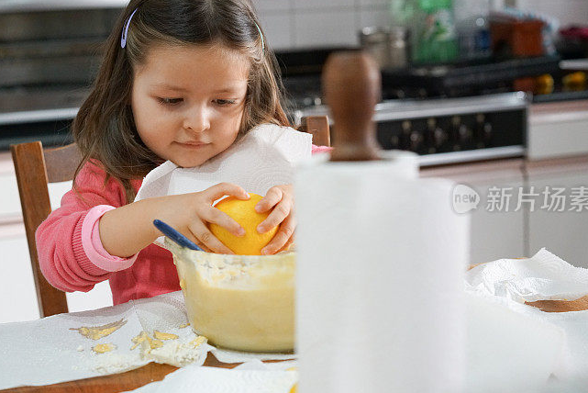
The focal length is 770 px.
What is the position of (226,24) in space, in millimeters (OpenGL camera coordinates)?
(-94, 237, -1068)

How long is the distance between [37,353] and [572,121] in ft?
6.59

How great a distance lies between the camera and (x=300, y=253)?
42 cm

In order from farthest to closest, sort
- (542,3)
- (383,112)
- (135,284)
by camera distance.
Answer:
(542,3) > (383,112) > (135,284)

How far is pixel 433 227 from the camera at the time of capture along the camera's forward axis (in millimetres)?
393

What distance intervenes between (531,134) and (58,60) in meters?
1.38

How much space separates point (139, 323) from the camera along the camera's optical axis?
79 centimetres

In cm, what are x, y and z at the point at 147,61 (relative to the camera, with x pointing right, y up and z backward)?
(-20, 19, -107)

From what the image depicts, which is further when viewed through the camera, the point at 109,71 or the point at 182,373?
the point at 109,71

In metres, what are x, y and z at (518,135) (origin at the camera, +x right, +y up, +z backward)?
(0.68, 0.18, -2.33)

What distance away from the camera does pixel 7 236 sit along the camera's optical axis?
1928 mm

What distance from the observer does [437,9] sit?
275cm

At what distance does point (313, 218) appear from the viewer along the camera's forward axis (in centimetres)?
40

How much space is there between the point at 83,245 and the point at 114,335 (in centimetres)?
19

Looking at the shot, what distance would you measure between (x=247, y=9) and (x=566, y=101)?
1.53 m

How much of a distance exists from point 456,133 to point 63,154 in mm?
1332

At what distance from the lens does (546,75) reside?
2.52 meters

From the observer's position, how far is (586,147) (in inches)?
95.2

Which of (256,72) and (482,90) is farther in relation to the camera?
(482,90)

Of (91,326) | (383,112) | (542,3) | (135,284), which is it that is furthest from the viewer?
(542,3)

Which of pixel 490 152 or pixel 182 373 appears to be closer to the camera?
pixel 182 373

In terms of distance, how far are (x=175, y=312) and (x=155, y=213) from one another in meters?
0.12

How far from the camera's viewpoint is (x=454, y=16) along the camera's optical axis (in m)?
2.86
